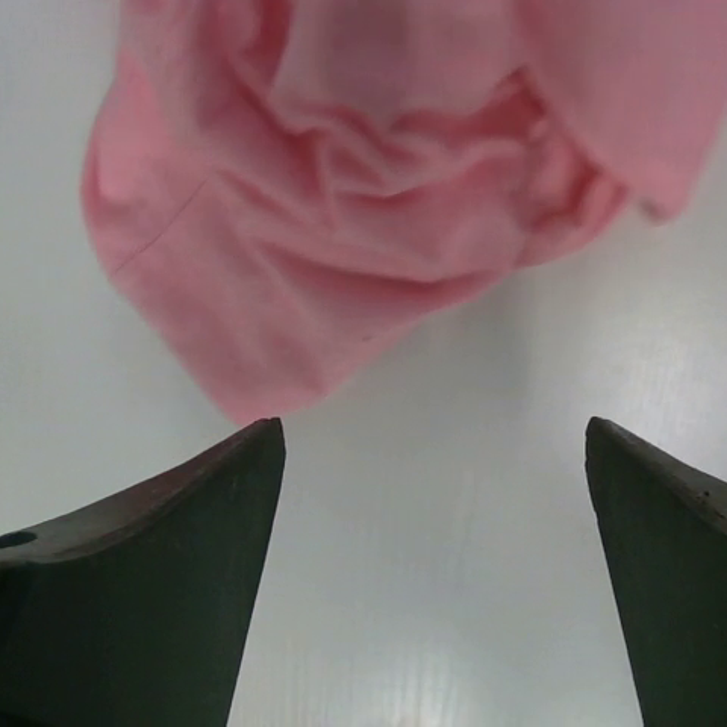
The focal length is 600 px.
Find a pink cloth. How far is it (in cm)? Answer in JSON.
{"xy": [386, 199], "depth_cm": 21.7}
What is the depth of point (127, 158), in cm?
25.7
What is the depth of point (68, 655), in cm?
6.6
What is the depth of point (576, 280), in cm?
24.4
